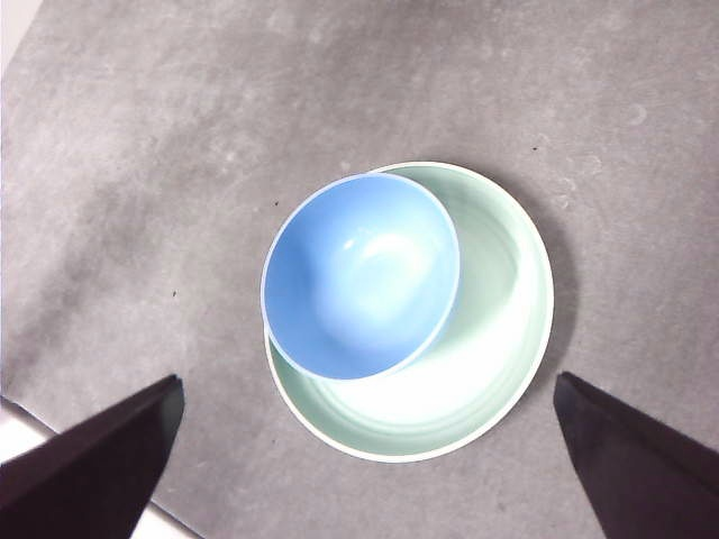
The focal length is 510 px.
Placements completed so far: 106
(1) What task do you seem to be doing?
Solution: Stacking or unstacking dishes
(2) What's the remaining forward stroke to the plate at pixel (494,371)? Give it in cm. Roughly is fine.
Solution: 16 centimeters
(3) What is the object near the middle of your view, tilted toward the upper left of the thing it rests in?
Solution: A blue bowl
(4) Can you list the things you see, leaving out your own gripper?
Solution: Blue bowl, pale green dish, grey surface
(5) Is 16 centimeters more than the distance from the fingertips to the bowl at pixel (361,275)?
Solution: no
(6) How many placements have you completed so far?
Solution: 106 placements
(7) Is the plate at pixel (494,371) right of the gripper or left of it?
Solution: right
